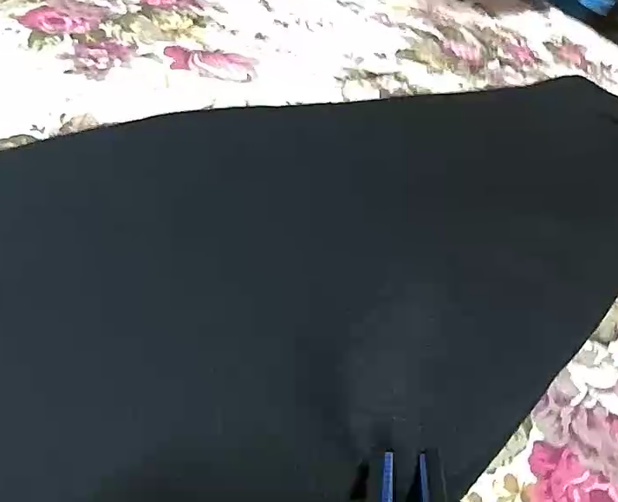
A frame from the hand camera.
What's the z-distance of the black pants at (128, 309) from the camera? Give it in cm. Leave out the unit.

15.9

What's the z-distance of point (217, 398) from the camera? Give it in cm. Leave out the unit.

14.7

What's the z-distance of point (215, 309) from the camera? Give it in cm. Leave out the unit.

16.6

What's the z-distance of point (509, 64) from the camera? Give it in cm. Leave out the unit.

50.3

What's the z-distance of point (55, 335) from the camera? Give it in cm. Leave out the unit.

14.9

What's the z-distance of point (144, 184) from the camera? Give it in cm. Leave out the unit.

19.5

